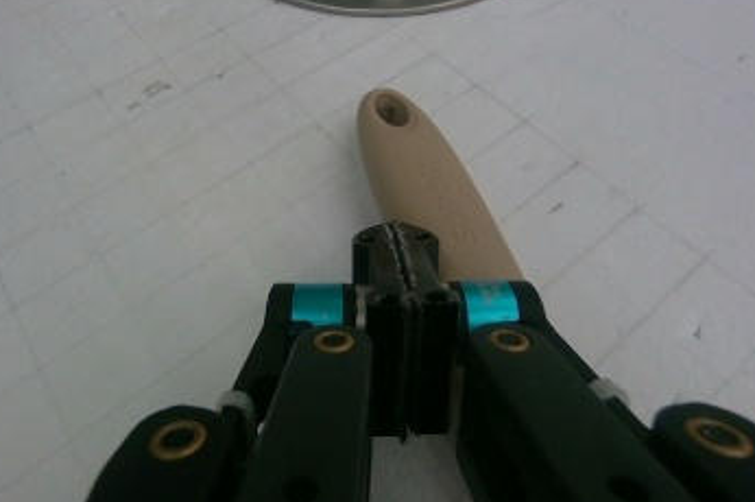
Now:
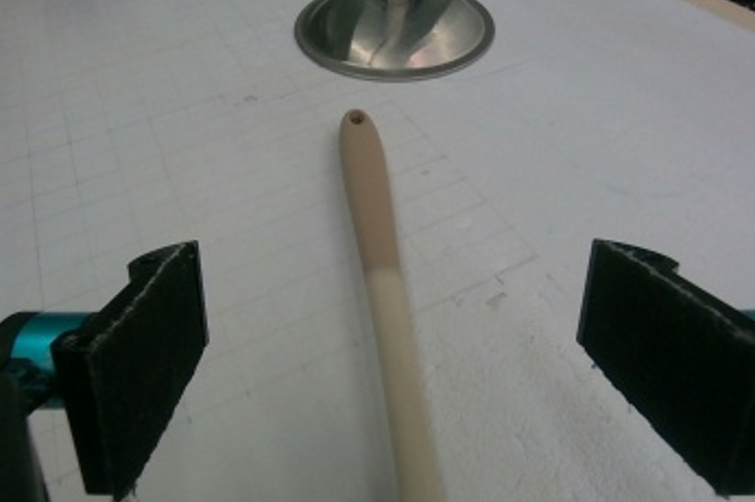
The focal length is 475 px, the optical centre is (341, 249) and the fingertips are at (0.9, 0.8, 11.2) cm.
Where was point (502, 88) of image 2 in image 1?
[622, 0]
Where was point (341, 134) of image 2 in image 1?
[364, 143]
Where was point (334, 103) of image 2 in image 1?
[326, 74]
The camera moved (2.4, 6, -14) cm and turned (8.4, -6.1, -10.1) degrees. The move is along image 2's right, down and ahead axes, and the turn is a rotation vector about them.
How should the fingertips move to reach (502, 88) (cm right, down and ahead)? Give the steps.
Match in image 1: (622, 0)
Lens distortion: small
Without the rotation = (622, 0) rotated by (-8.4, 6.1, 10.1) degrees = (711, 125)
Shift in x = 711 - 502 = 209 px
Pixels from centre = 711 - 341 = 370 px
Depth = (focal length * move right - pixels from centre * move ahead) / shift = (475 * 2.4 - 370 * (-14)) / 209 = (1140 - (-5180)) / 209 = 6320 / 209 = 30.2 cm
Right of the camera ≈ 10.4 cm
Down from the camera ≈ -10.3 cm
Offset = (right, down, depth) - fingertips = (10.4, -10.3, 30.2) - (0.9, 0.8, 11.2) = (9.5, -11.1, 19.0) cm
Between the fingers? no
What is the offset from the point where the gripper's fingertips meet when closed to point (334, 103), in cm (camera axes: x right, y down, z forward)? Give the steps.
Match in image 1: (326, 74)
Lens distortion: small
Without the rotation = (326, 74) rotated by (-8.4, 6.1, 10.1) degrees = (400, 153)
Shift in x = 400 - 334 = 66 px
Pixels from centre = 400 - 341 = 59 px
Depth = (focal length * move right - pixels from centre * move ahead) / shift = (475 * 2.4 - 59 * (-14)) / 66 = (1140 - (-826)) / 66 = 1966 / 66 = 29.8 cm
Right of the camera = (x - centre x) * depth / focal length = (334 - 341) * 29.8 / 475 = -0.4 cm
Down from the camera = (y - centre y) * depth / focal length = (103 - 249) * 29.8 / 475 = -9.2 cm
Offset = (right, down, depth) - fingertips = (-0.4, -9.2, 29.8) - (0.9, 0.8, 11.2) = (-1.3, -10.0, 18.6) cm
Between the fingers? no
